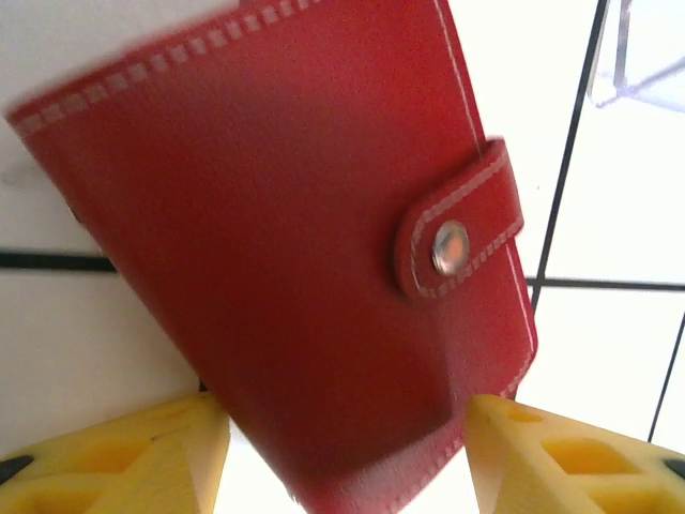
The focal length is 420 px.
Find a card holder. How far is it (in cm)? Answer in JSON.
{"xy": [289, 246], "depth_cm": 6.9}
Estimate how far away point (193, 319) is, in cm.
6.7
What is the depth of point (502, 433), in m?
0.073
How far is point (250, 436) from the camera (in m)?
0.081
